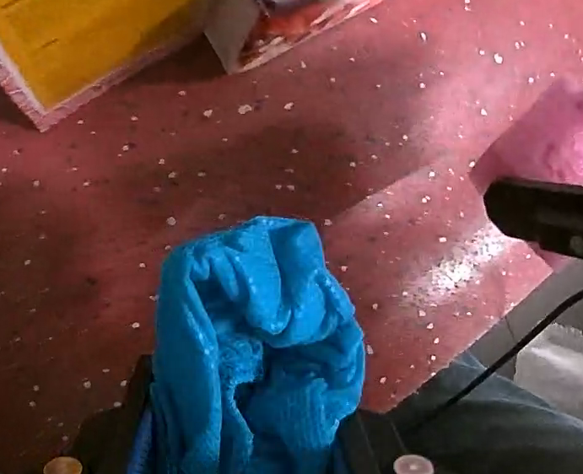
Question: Is point (x=212, y=414) nearer the camera than point (x=518, y=30) is? Return a boolean.
Answer: True

Question: Report the point-to-point distance between point (x=88, y=465) and point (x=212, y=414). Reply in plain English.
Answer: A straight line from point (x=88, y=465) to point (x=212, y=414) would be 2.3 cm long.

Question: Distance, point (x=540, y=206) to point (x=518, y=30)? Reply in plain English.
Answer: Point (x=540, y=206) and point (x=518, y=30) sit about 17.3 cm from each other.

Question: What's the depth to point (x=520, y=256)? Reply in plain English.
Answer: Looking through the camera, point (x=520, y=256) is about 25.1 cm away.

Question: Give an estimate of the distance between point (x=124, y=289) and point (x=520, y=256). Reply in plain English.
Answer: Point (x=124, y=289) and point (x=520, y=256) are 19.3 cm apart.

Question: From the camera, how far is point (x=540, y=206)? Reply in plain English.
Answer: The z-distance from the camera to point (x=540, y=206) is 13.1 cm.

Question: I want to know how far point (x=204, y=448) is from the camera. Reply in plain English.
Answer: From where the picture was taken, point (x=204, y=448) is about 8.5 cm away.

Question: Please report the distance between the lens and point (x=124, y=289). Reply in plain English.
Answer: In camera coordinates, point (x=124, y=289) has a depth of 19.3 cm.

